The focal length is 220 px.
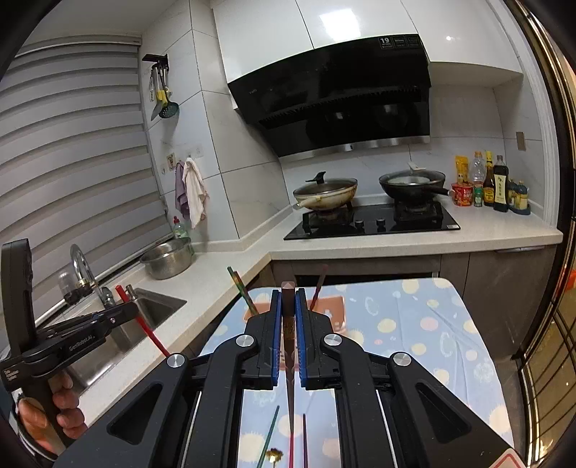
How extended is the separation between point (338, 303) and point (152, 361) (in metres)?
0.453

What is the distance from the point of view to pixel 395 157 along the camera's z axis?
1.070 m

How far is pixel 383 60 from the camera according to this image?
0.595 metres

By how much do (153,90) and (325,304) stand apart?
1.135 meters

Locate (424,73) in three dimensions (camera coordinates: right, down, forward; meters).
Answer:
(0.534, -0.665, 0.570)

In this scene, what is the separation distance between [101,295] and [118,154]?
68.5 cm

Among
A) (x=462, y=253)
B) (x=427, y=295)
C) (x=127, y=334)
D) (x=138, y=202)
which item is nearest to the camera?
(x=427, y=295)

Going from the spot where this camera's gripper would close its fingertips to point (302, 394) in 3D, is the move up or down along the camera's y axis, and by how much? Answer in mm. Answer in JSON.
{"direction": "down", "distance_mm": 254}

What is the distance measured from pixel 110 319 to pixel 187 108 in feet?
3.226

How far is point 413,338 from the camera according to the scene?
0.403 m

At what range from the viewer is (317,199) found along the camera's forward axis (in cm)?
94.3

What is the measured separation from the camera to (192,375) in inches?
2.42

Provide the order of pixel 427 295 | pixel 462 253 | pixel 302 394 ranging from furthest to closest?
pixel 462 253 → pixel 427 295 → pixel 302 394

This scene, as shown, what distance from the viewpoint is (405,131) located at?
36.23 inches

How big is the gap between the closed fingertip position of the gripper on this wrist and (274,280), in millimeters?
853

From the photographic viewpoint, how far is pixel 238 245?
3.190ft

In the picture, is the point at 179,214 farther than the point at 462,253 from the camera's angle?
Yes

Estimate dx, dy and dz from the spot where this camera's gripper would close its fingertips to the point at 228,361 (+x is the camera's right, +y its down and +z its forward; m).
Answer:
(-0.021, 0.003, -0.065)

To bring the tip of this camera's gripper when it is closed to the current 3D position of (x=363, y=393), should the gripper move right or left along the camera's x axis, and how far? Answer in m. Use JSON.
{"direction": "right", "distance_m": 0.019}

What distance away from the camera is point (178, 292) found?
0.727 metres

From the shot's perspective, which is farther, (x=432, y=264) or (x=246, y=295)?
(x=432, y=264)

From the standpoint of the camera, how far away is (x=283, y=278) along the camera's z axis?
0.958 m

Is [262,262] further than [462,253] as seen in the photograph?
Yes

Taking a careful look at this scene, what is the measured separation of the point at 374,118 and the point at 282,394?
1.141m

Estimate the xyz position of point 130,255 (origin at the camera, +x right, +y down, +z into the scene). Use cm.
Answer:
(-78.1, 6.5, 89.9)

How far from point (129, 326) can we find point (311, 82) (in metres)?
1.281

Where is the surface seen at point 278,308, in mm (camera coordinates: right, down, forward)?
(-5, 31, 100)
